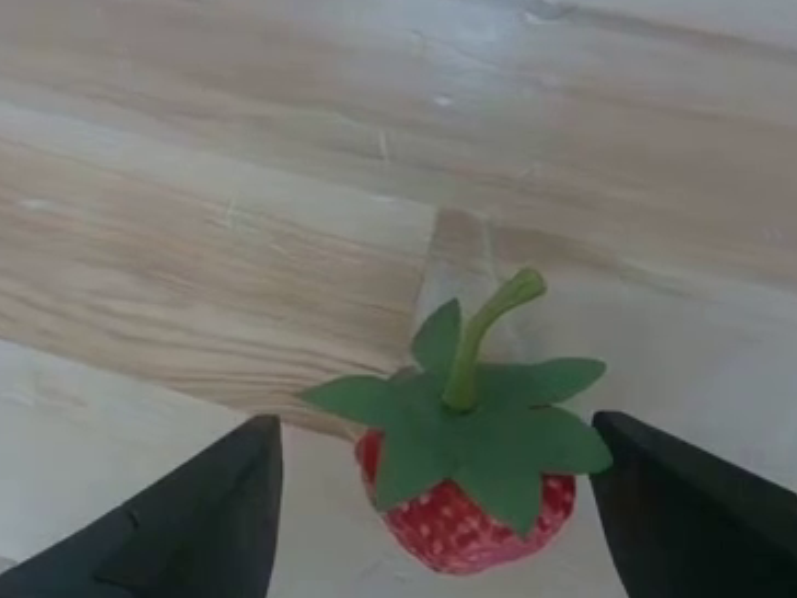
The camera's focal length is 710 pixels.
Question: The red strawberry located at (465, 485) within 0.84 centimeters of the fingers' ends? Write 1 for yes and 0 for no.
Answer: 0

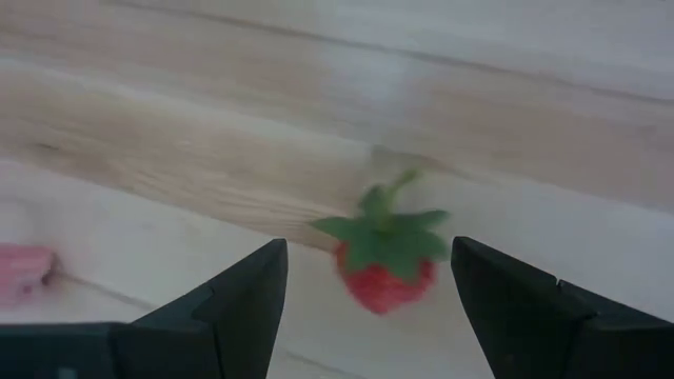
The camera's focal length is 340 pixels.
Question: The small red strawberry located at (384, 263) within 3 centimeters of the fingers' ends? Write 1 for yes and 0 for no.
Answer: 1

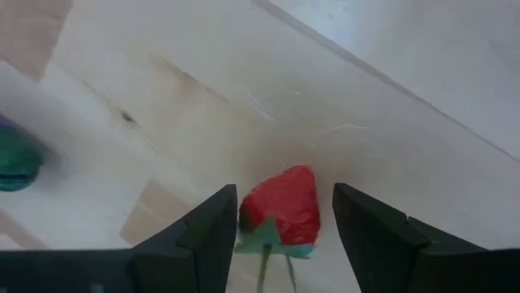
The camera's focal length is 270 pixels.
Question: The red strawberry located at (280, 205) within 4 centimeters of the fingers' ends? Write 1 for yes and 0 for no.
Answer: 1

